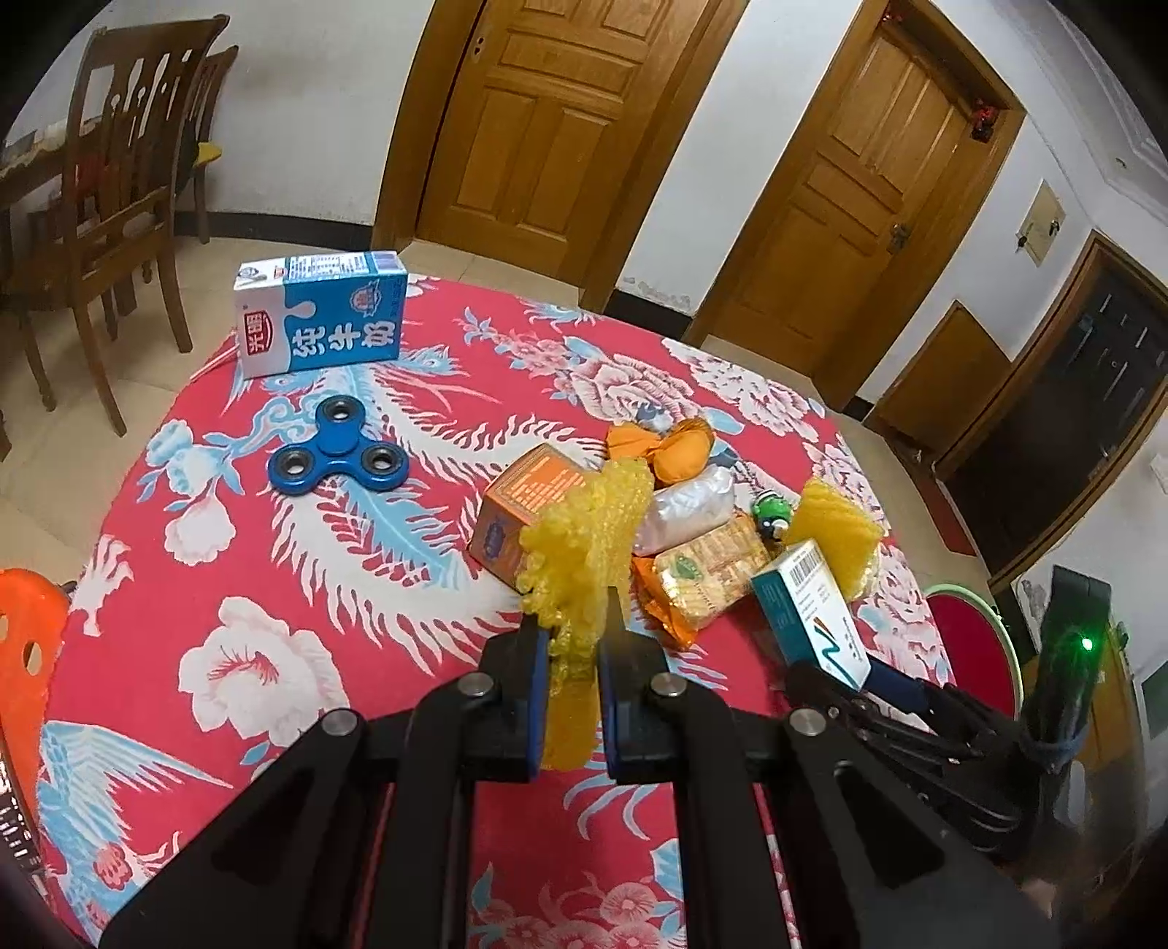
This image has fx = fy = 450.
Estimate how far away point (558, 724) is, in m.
0.107
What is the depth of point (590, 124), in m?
1.321
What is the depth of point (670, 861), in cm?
13.0
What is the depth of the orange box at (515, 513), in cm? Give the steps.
True size ≈ 6.0 cm
Opposite edges: (482, 565), (557, 451)
Size in pixels = √((557 − 482)² + (565 − 451)²) = 136 px
Distance from the camera = focal length × true size ÷ size in pixels = 450 × 6.0 ÷ 136 = 19.9 cm
